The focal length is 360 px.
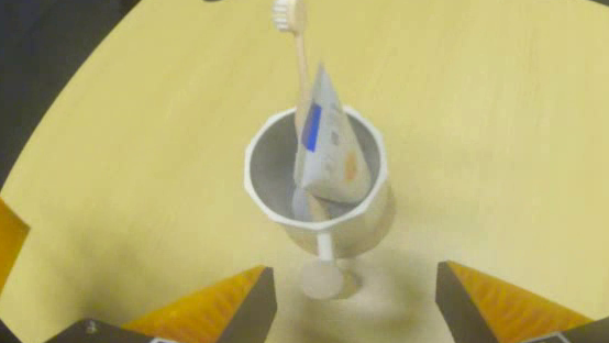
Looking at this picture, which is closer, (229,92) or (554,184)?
(554,184)

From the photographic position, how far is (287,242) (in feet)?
0.927

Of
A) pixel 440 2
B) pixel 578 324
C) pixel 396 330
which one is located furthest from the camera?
pixel 440 2

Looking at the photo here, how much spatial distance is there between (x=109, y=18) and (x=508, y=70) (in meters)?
0.798

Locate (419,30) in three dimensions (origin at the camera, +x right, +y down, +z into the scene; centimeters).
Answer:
(12.3, -17.2, 34.0)

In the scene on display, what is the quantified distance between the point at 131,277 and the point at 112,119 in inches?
7.87

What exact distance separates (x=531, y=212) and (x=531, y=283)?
0.068 meters

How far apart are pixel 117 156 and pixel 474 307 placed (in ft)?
1.172

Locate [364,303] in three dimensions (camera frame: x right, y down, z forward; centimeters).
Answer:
(4.1, 11.7, 25.4)

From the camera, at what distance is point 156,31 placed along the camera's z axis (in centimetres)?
41.1

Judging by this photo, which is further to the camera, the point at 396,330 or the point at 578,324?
the point at 396,330

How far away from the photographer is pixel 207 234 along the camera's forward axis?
0.298 metres

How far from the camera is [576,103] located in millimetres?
271

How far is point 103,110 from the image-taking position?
374 millimetres

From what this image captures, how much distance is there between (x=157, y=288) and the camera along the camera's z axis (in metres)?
0.286

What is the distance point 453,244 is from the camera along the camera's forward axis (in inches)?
10.09

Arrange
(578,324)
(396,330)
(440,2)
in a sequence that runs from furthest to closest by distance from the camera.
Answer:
1. (440,2)
2. (396,330)
3. (578,324)

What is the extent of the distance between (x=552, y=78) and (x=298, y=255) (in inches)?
12.36

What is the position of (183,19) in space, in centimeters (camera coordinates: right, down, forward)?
(-16.9, -21.8, 41.0)

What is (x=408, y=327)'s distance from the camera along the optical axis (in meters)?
0.240

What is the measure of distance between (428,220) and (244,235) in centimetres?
14.9

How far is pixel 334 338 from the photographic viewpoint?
9.74 inches
